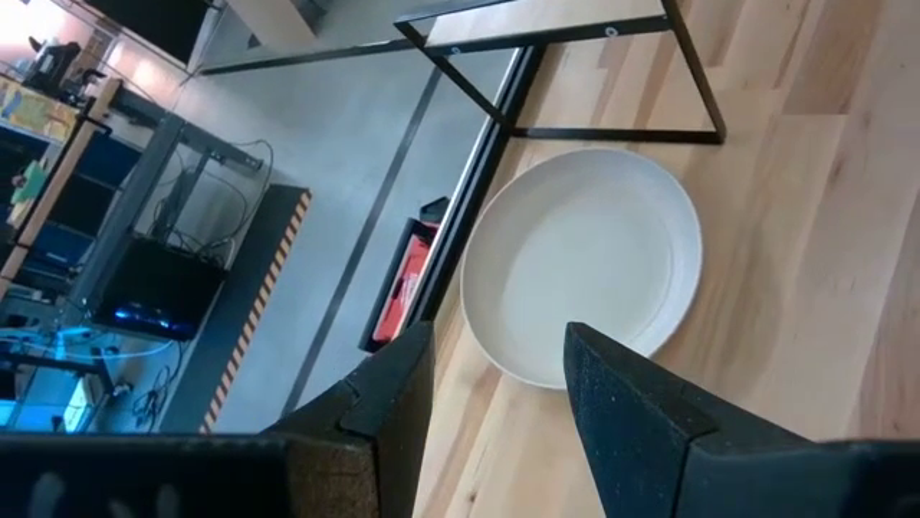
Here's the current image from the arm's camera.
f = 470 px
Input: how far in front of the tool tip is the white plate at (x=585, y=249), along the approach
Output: The white plate at (x=585, y=249): 27.5cm.
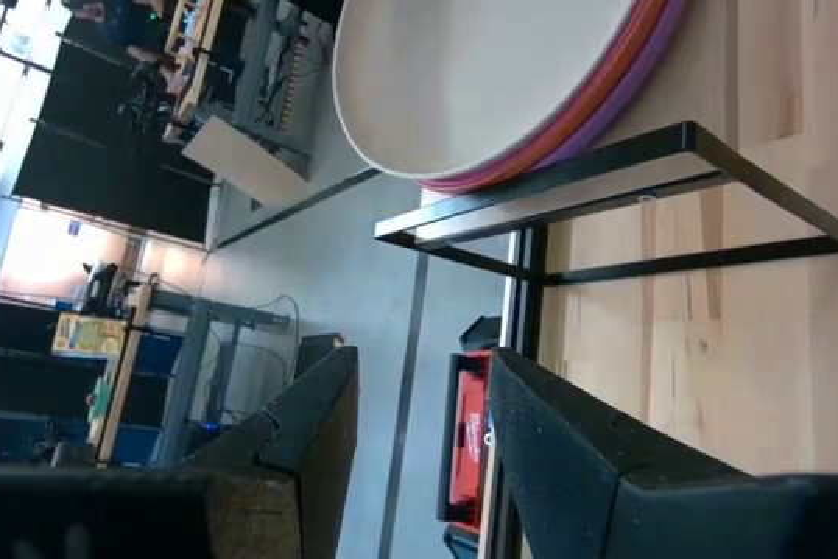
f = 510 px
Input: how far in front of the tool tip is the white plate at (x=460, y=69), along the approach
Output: The white plate at (x=460, y=69): 24.2cm.
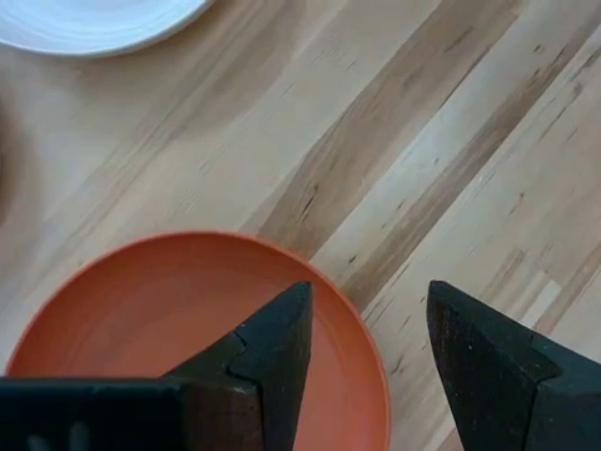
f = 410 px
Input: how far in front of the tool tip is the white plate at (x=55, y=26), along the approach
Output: The white plate at (x=55, y=26): 16.4cm.
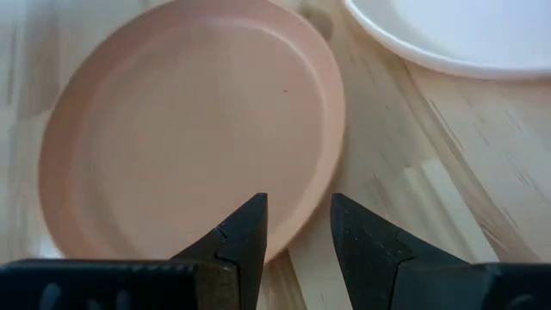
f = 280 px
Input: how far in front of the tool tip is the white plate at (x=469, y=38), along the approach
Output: The white plate at (x=469, y=38): 7.3cm.
